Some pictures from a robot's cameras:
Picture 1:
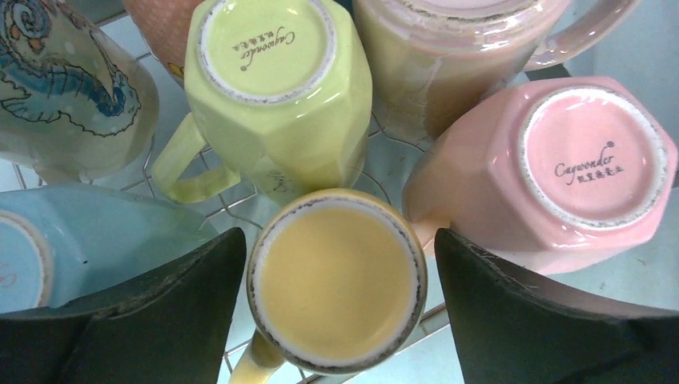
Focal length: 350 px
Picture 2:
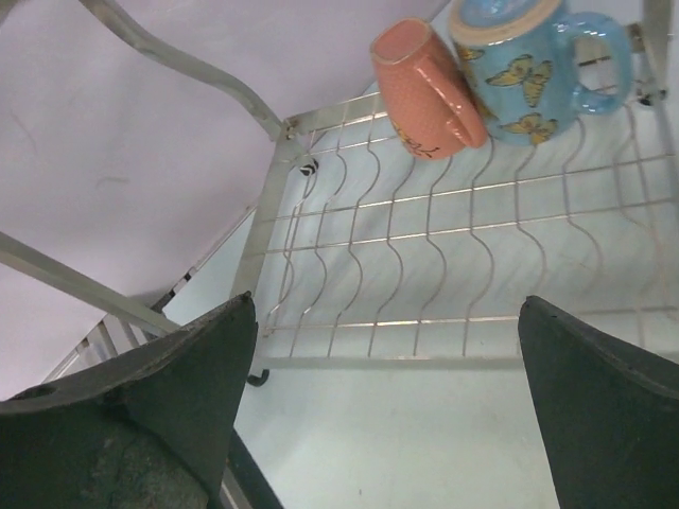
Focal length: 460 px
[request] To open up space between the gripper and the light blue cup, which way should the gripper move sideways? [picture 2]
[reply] Left
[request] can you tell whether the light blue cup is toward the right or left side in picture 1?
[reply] Left
